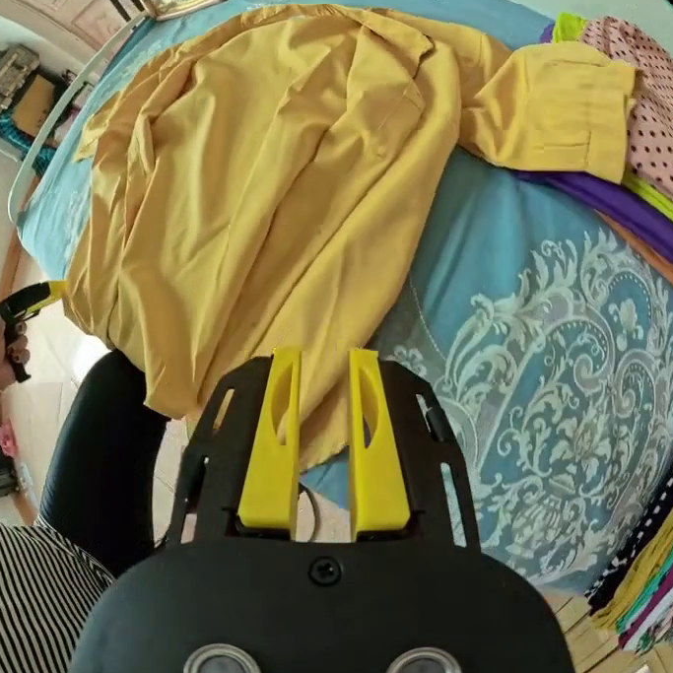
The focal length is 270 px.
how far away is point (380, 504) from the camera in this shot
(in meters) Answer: ~0.060 m
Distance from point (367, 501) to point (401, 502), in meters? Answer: ~0.009 m
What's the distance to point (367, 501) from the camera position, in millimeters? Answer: ~61 mm
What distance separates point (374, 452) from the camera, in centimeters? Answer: ~7.3 cm
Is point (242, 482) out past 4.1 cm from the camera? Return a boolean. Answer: true
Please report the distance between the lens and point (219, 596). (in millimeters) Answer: ~34 mm
